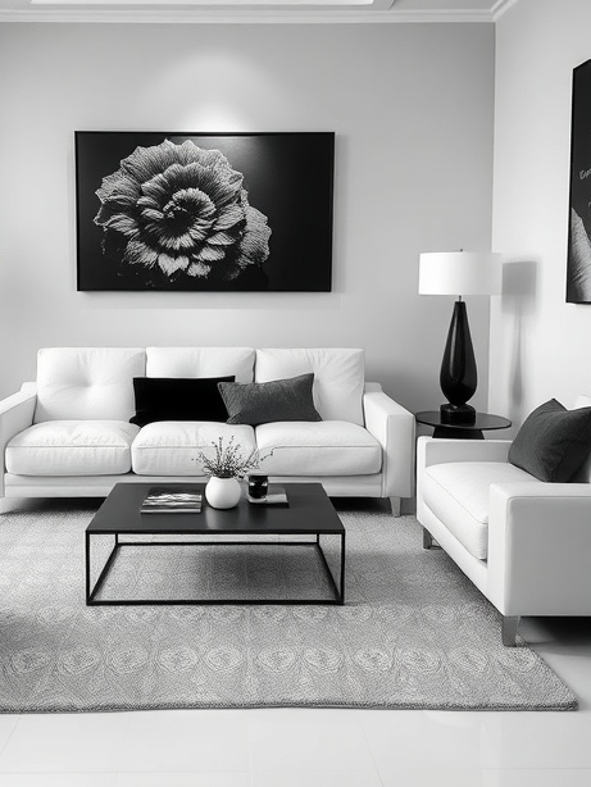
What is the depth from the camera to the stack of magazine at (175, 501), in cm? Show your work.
Edges: (142, 503), (203, 502)
Physical span across the line of sight ≈ 25.3 cm
Apparent span = √((203 − 142)² + (503 − 502)²) = 61 px
Focal length ≈ 830 px
Distance from the camera = focal length × physical span / apparent span = 830 × 25.3 / 61 = 344.2 cm
